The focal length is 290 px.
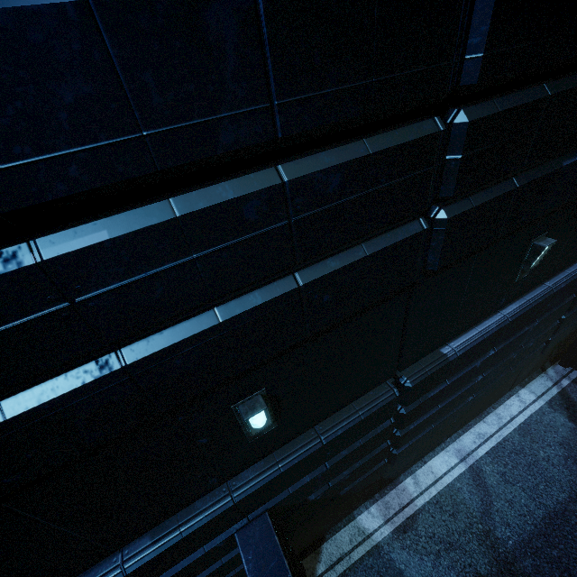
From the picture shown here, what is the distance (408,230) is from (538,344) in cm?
801

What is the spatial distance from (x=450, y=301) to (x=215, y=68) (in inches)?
176

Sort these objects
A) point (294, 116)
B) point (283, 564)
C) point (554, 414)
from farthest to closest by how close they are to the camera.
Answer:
1. point (554, 414)
2. point (283, 564)
3. point (294, 116)

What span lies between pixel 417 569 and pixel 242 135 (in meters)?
10.5

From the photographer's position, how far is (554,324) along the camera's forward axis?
7852mm

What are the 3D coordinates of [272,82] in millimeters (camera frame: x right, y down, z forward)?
(-90, -1175, 1646)

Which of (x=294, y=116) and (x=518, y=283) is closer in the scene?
(x=294, y=116)

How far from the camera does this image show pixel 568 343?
443 inches

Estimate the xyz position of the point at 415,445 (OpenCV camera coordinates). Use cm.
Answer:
(316, 392, 720)

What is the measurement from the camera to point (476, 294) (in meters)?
4.92

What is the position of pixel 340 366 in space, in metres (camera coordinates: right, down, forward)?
(0.72, 1.08, 3.98)

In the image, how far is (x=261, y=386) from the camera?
3.36 m

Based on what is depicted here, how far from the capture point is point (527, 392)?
10.4 metres

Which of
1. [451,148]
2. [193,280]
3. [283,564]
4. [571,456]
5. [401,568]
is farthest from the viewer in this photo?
[571,456]

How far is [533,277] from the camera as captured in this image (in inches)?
228

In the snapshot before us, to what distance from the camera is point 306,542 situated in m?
7.68

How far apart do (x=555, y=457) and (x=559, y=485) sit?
32.3 inches

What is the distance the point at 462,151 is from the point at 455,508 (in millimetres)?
9875

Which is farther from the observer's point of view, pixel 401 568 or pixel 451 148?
pixel 401 568

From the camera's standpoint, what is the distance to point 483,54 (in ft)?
7.35

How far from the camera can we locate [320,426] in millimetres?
4648

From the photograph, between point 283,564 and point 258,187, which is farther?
point 283,564

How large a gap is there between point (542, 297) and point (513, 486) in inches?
241
